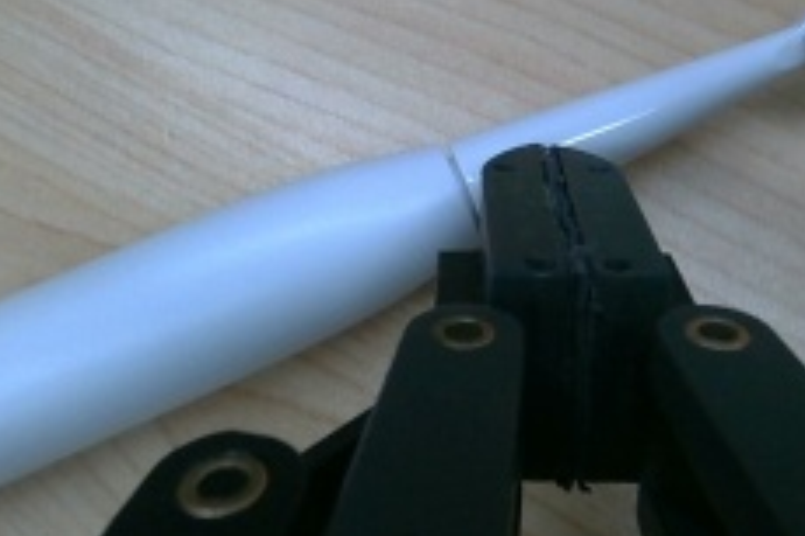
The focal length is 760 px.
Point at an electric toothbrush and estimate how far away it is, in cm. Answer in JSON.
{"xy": [180, 285], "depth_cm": 11.0}
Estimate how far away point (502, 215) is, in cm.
8.5
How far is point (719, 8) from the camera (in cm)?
13.6
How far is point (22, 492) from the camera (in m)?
0.117
